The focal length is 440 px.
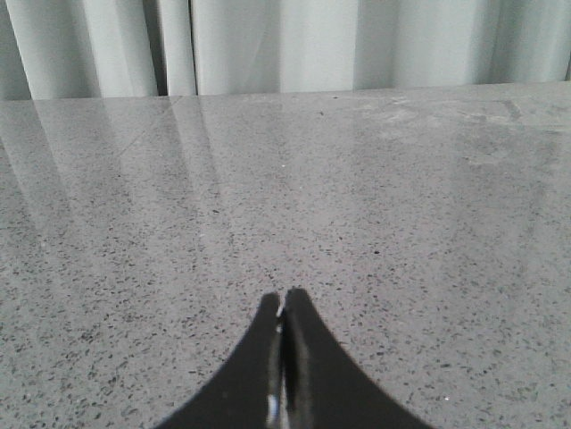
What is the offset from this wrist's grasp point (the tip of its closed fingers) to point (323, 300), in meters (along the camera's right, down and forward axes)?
(0.019, 0.020, 0.122)

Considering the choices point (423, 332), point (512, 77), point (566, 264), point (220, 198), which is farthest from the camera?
point (512, 77)

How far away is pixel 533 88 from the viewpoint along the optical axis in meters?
0.592

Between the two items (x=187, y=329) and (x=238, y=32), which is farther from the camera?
(x=238, y=32)

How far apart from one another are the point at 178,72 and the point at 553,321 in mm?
568

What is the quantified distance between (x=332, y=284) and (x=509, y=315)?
9.1 cm

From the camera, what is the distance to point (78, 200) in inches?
14.29

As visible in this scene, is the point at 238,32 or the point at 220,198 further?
the point at 238,32

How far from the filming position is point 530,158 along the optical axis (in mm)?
393

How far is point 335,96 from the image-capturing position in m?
0.617

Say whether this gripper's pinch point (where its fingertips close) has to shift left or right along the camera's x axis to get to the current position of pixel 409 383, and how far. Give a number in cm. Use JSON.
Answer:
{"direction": "right", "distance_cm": 5.2}

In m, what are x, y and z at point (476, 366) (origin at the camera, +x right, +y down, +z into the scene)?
(0.086, 0.072, 0.196)

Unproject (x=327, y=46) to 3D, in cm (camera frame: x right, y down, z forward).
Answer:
(6.4, -22.3, 62.2)

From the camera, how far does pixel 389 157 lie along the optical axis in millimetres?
412

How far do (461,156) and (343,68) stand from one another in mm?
282

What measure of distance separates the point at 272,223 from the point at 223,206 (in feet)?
0.161

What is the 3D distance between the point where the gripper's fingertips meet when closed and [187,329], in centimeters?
12.4

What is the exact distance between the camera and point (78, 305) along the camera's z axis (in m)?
0.246

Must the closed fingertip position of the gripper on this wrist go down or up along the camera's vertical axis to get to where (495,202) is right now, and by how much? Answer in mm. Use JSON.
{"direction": "up", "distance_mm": 33}

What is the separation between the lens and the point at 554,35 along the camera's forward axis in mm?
595

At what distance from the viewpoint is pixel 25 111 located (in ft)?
2.033

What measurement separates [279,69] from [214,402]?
63.0cm

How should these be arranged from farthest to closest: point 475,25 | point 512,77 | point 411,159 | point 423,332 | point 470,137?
point 512,77, point 475,25, point 470,137, point 411,159, point 423,332

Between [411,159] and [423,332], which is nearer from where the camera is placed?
[423,332]

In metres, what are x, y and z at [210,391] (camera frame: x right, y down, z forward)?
(-0.012, 0.030, 0.070)

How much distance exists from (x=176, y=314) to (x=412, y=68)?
0.541 meters

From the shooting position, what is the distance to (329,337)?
0.088 metres
